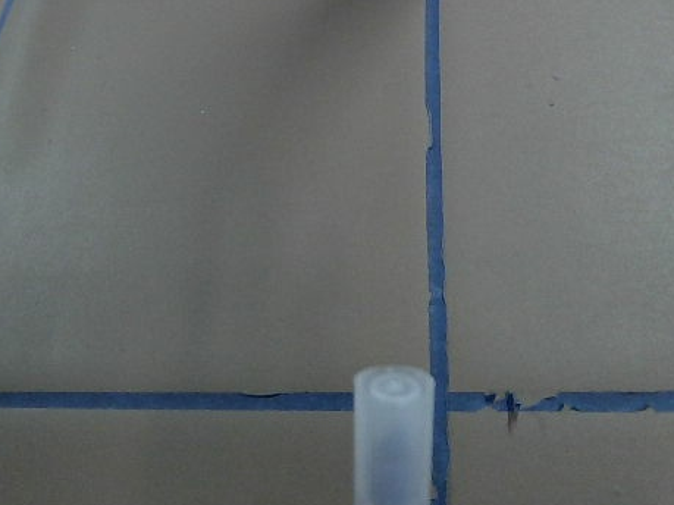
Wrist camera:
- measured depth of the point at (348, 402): 368 millimetres
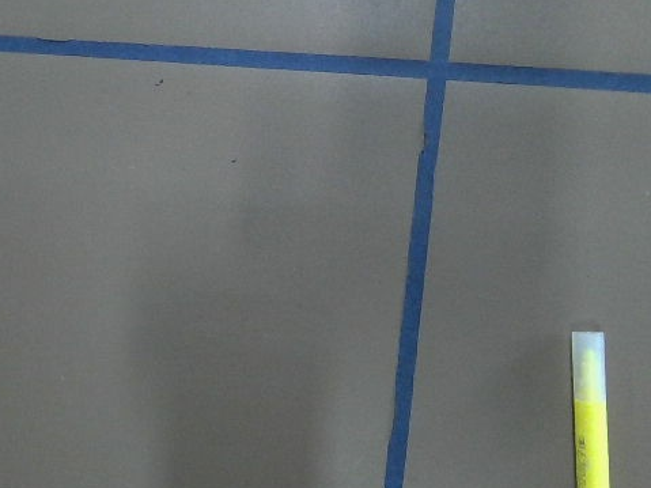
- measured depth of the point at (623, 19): 352 millimetres
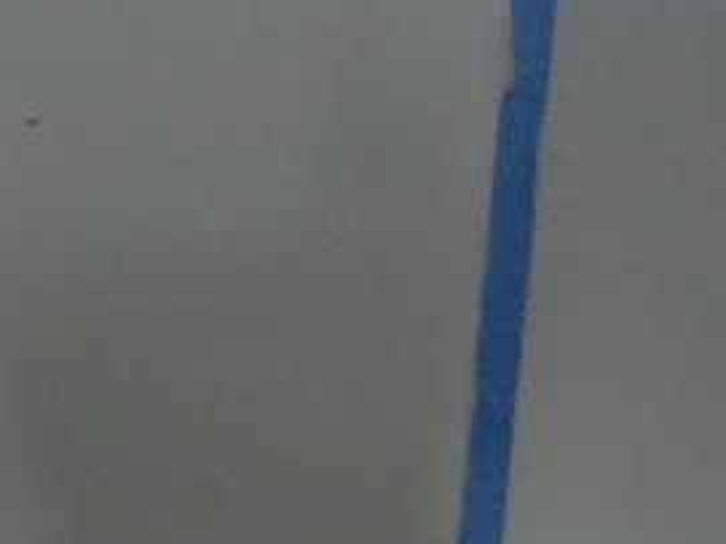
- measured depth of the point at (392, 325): 276 millimetres
